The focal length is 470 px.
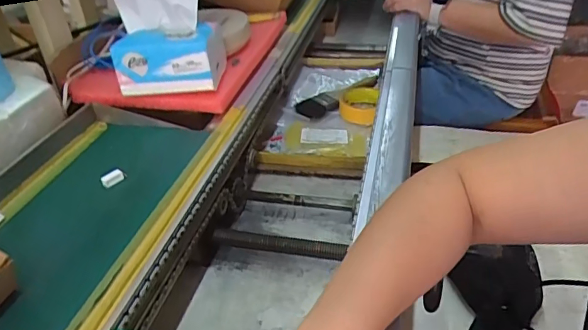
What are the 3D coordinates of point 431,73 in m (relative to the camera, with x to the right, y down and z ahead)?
(0.280, -0.186, 0.952)

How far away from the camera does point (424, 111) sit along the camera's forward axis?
3.197 ft

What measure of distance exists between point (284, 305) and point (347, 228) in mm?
137

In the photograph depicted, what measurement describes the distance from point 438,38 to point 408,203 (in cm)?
63.6

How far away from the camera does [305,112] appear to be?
778mm

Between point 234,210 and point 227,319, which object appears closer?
point 227,319

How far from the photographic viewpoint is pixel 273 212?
2.073 feet

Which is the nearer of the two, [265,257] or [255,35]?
[265,257]

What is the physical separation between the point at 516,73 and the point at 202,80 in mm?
626

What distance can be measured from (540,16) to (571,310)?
0.450 metres

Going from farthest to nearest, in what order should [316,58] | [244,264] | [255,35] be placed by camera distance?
[316,58] → [255,35] → [244,264]

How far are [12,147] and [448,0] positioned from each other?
702 mm

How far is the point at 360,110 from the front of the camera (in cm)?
75.8

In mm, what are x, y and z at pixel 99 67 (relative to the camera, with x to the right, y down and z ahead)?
(-301, -151, 718)

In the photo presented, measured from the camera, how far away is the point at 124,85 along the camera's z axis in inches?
24.52

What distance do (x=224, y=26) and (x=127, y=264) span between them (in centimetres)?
49.6

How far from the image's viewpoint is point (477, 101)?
94.7 centimetres

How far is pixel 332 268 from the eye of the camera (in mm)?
545

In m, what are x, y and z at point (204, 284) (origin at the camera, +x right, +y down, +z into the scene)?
(-0.105, 0.140, 0.544)

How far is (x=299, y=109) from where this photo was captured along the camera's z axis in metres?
0.792

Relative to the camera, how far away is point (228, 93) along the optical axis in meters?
0.648

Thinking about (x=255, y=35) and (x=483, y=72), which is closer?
(x=255, y=35)

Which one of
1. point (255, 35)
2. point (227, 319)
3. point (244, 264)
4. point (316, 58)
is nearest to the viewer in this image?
point (227, 319)
